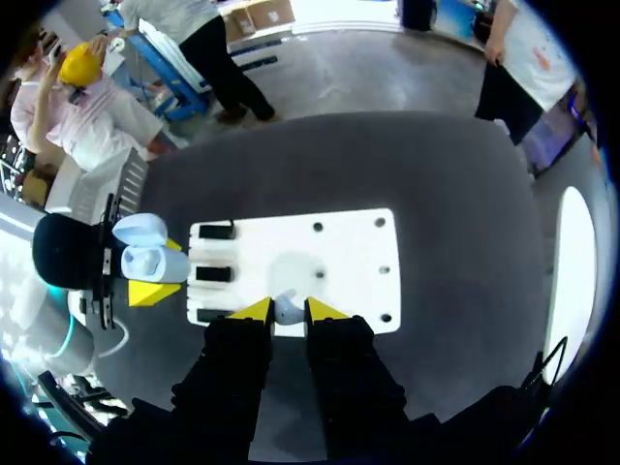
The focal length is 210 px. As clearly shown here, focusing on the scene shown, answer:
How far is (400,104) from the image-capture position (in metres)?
1.070

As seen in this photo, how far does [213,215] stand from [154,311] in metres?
0.210

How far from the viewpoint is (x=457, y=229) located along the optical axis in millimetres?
226

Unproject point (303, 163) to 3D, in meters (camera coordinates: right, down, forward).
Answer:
(0.008, -0.094, 0.297)

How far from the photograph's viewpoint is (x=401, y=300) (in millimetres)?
222

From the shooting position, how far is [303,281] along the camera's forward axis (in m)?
0.248

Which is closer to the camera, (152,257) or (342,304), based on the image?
(152,257)

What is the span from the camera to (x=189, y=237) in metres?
0.301

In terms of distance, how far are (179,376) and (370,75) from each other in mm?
1874

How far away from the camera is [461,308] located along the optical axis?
0.648 feet

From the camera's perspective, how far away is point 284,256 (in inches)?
10.25

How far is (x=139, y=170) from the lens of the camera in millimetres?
340

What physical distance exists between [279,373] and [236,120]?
1489 millimetres

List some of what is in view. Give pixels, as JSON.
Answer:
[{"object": "small white earbud", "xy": [286, 305]}]

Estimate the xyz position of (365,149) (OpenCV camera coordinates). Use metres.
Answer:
(0.102, -0.115, 0.283)

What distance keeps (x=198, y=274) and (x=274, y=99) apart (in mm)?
1428

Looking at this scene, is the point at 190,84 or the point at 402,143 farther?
the point at 190,84
